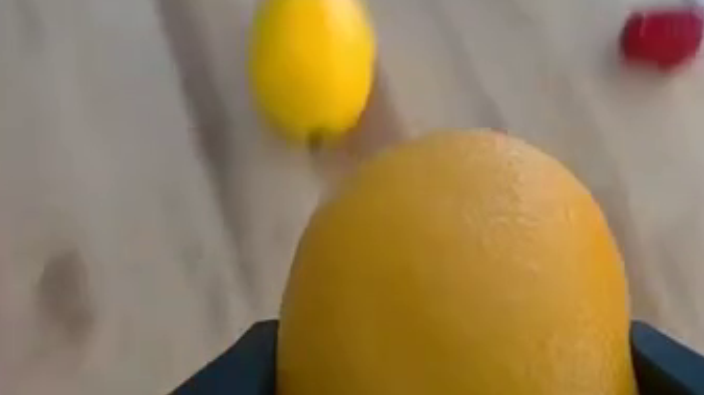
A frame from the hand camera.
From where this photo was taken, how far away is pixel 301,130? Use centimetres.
Roughly 27.3 centimetres.
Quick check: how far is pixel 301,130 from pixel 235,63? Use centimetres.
About 5.9 centimetres.
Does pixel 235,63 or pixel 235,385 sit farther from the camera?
Pixel 235,63 is deeper.
